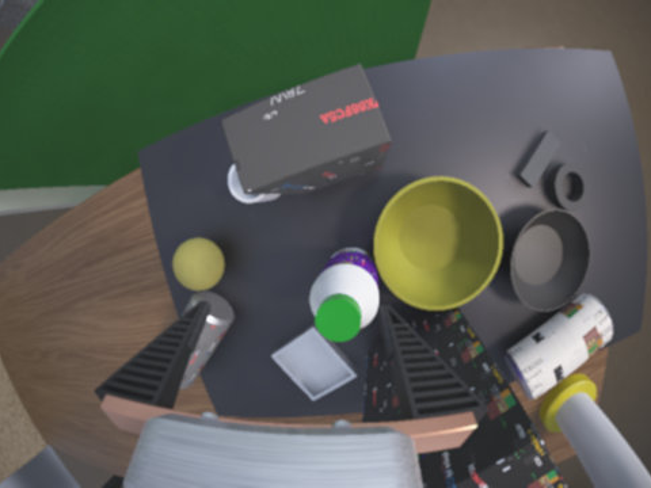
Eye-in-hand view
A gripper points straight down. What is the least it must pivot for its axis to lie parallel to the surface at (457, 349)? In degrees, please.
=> 0
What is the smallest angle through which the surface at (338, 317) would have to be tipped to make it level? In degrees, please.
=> 0
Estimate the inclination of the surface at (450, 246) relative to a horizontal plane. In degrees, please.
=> 0
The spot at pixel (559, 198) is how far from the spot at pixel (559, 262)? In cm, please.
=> 7
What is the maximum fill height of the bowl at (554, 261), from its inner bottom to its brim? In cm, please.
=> 3
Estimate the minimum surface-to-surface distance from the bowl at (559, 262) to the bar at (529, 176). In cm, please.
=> 3
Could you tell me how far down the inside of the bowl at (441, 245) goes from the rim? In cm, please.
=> 5
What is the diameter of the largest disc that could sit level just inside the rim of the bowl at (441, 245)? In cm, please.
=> 11
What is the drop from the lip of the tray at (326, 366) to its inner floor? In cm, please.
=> 1
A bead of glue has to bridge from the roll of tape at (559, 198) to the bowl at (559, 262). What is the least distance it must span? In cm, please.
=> 1
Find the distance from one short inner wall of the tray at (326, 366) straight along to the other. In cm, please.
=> 7
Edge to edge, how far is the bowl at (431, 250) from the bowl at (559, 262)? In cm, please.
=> 2
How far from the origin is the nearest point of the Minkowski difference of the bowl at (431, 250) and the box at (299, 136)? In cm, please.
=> 3
